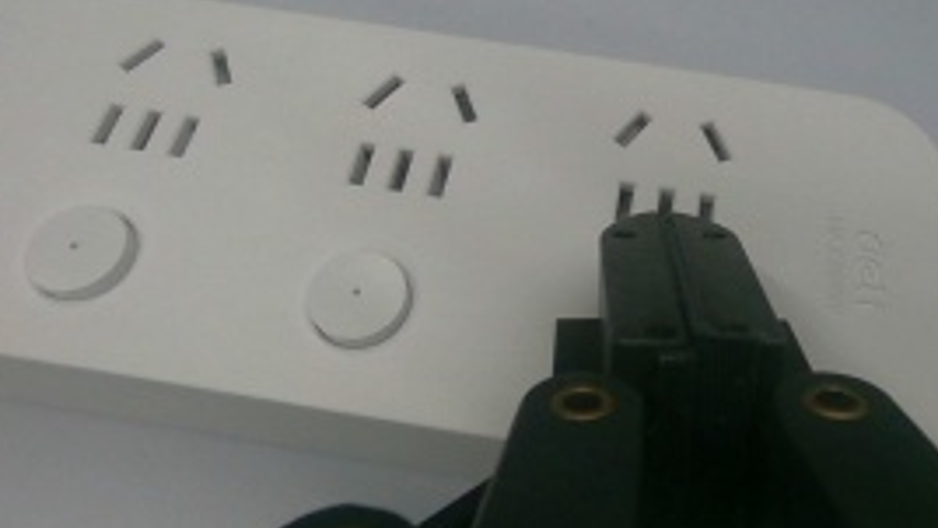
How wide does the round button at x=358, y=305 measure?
The real-world width of the round button at x=358, y=305 is close to 1.4 cm.

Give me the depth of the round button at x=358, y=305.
The round button at x=358, y=305 is at a depth of 10.7 cm.

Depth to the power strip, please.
As far as I can tell, the power strip is 11.4 cm from the camera.

